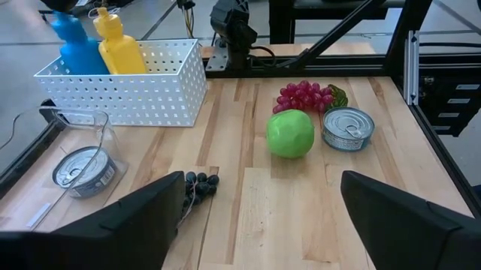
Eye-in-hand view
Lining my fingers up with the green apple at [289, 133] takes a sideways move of 6.1 centimeters right.
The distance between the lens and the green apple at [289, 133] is 37.3 centimeters.
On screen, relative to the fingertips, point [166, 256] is lower.
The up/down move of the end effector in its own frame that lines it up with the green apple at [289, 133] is 6.7 centimeters down.
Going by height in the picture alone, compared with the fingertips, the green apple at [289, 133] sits higher.
